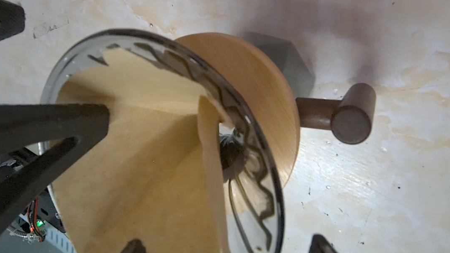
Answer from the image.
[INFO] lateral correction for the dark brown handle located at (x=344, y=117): 6.1 centimetres right.
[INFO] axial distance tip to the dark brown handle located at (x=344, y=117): 5.8 centimetres.
